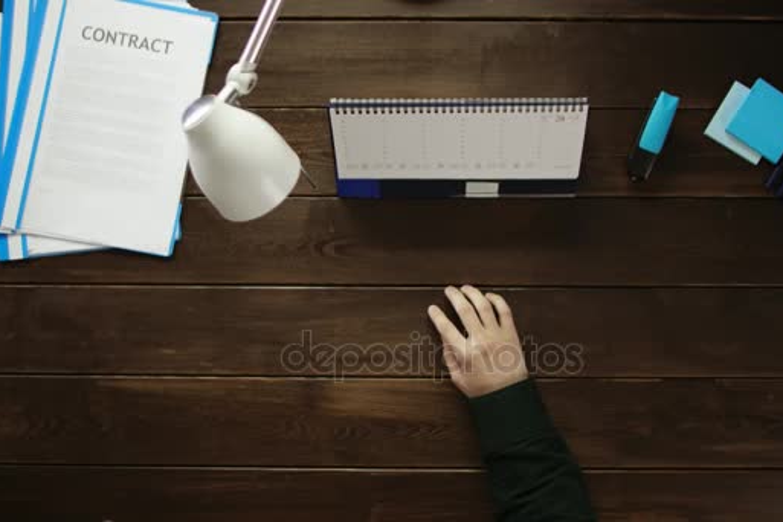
which nearer the spot at (222, 115) vs the spiral notepad located at (458, 141): the spot at (222, 115)
the spiral binding located at (454, 104) to the spiral notepad located at (458, 141) dist: 51 millimeters
range the spot at (222, 115) to the blue marker pen located at (652, 136): 538 millimeters
the spot at (241, 312) to the spot at (560, 52) dist: 538 millimeters
camera range to the spiral binding located at (454, 104): 872 millimeters
depth to the blue marker pen located at (652, 136): 931 millimeters
